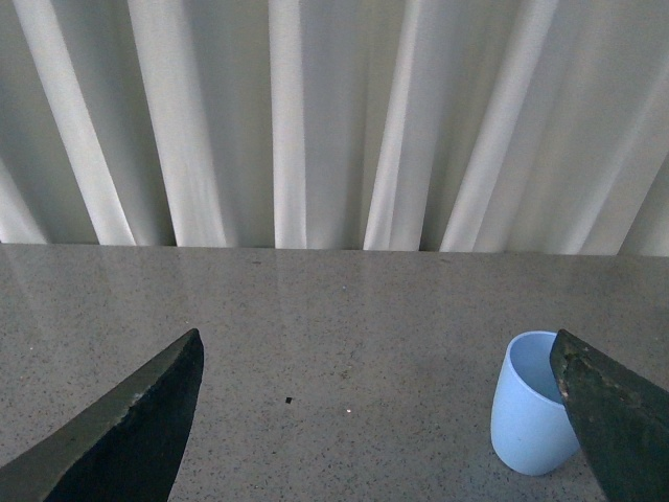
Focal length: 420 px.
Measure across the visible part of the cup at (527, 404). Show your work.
Physical span ≈ 11.5 cm
Opposite edges: (513, 339), (542, 474)
Apparent span = √((542 - 513)² + (474 - 339)²) = 138 px
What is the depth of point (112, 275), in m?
0.565
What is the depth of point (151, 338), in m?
0.465
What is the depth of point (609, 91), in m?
0.518
